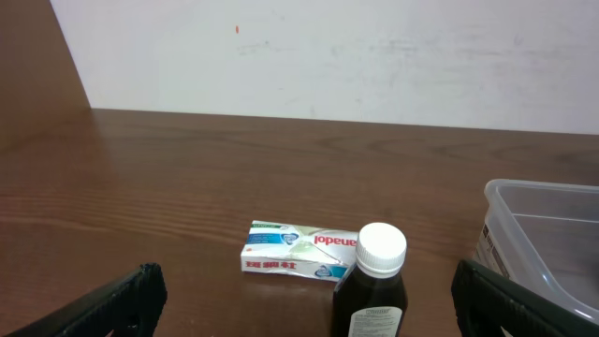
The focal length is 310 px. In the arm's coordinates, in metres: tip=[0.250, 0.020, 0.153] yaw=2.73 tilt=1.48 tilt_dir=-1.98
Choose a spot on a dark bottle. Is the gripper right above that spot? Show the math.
Dark bottle: pixel (373, 282)
Where the gripper would land: below the picture
Offset right in the picture: about 0.047 m
Offset up in the picture: about 0.060 m
Picture right, in the arm's axes = (cos(yaw), sin(yaw)) = (cos(2.73), sin(2.73)) = (-0.916, 0.400)
Picture up, in the arm's axes = (-sin(yaw), cos(yaw)) = (-0.400, -0.916)
Move = offset right * picture right + offset up * picture up = 0.047 * (-0.916, 0.400) + 0.060 * (-0.400, -0.916) = (-0.067, -0.036) m
New position = tip + move = (0.250, 0.020) + (-0.067, -0.036) = (0.183, -0.016) m
Length of the move = sqrt((-0.067)^2 + (-0.036)^2) = 0.076 m
Lined up (within 0.02 m)? 0.076 >= 0.02, so no
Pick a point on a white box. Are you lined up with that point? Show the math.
White box: pixel (299, 252)
Where the gripper would land: below the picture
Offset right in the picture: about 0.002 m
Offset up in the picture: about 0.136 m
Picture right, in the arm's axes = (cos(yaw), sin(yaw)) = (cos(2.73), sin(2.73)) = (-0.916, 0.400)
Picture up, in the arm's axes = (-sin(yaw), cos(yaw)) = (-0.400, -0.916)
Move = offset right * picture right + offset up * picture up = 0.002 * (-0.916, 0.400) + 0.136 * (-0.400, -0.916) = (-0.056, -0.124) m
New position = tip + move = (0.250, 0.020) + (-0.056, -0.124) = (0.194, -0.104) m
Length of the move = sqrt((-0.056)^2 + (-0.124)^2) = 0.136 m
Lined up (within 0.02 m)? 0.136 >= 0.02, so no
